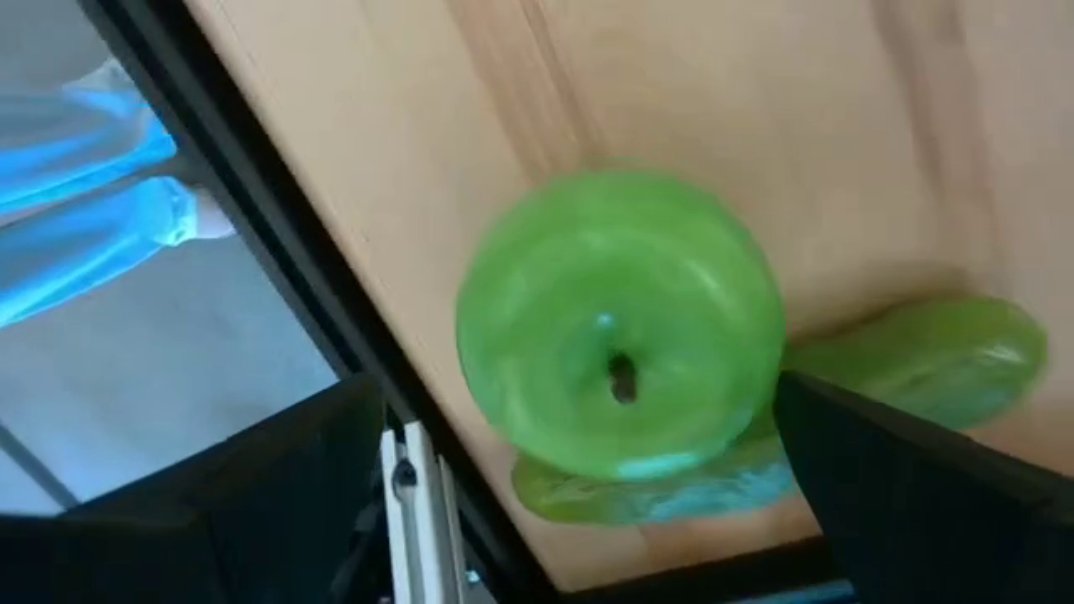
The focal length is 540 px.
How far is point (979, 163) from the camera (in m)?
0.146
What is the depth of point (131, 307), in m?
1.059
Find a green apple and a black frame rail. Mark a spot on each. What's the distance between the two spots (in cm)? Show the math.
Green apple: pixel (620, 328), depth ~ 12.4 cm
Black frame rail: pixel (299, 270), depth ~ 18.5 cm
Offset across the image ~ 10.1 cm
Depth offset = 18.5 - 12.4 = 6.1 cm
Distance = sqrt(offset across the image**2 + depth offset**2) = sqrt(10.1**2 + 6.1**2) = 11.8 cm
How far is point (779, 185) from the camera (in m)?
0.155
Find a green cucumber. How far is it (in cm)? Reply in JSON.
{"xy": [917, 363], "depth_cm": 15.5}
